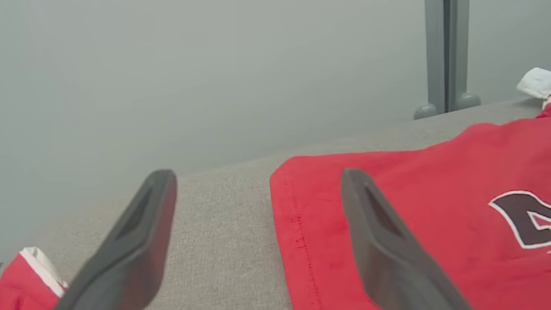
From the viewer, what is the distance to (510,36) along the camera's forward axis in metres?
0.674

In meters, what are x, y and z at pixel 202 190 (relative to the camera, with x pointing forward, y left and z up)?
(0.400, 0.070, -0.034)

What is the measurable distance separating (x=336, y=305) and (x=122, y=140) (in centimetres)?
58.3

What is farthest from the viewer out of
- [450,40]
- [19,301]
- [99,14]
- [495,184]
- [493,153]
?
[450,40]

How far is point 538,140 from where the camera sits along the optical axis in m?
0.316

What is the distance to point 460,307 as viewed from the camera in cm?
6.9

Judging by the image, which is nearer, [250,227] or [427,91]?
[250,227]

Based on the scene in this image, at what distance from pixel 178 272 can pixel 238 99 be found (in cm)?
43.4

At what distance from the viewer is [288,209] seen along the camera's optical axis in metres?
0.291

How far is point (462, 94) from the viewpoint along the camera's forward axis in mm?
725

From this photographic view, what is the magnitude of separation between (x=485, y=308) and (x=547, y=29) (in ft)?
2.095

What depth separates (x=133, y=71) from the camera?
65.9 centimetres

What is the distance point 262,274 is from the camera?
27.5 cm

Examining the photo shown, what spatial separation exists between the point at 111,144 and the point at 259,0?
357 millimetres

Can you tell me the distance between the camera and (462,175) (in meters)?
0.300

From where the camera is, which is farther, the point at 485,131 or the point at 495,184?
the point at 485,131

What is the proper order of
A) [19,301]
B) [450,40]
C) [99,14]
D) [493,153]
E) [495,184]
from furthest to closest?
[450,40], [99,14], [493,153], [495,184], [19,301]

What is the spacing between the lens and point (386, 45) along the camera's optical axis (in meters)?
0.664

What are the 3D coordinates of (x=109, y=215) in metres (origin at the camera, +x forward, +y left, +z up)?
(0.409, 0.163, -0.060)

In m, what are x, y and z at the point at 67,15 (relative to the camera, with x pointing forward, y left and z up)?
(0.606, 0.316, 0.210)

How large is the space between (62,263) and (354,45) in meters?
0.509

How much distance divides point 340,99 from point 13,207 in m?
0.640

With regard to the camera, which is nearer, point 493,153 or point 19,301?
point 19,301
